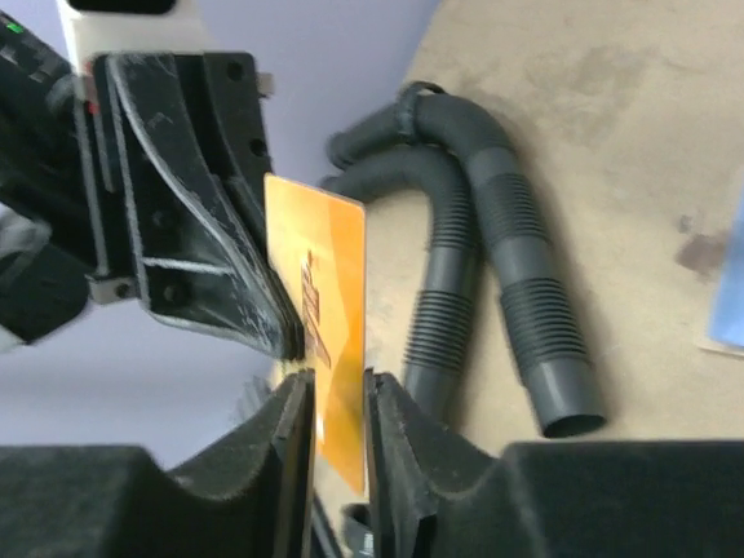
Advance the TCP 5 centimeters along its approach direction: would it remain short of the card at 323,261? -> Nope
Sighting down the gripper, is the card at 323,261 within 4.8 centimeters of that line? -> Yep
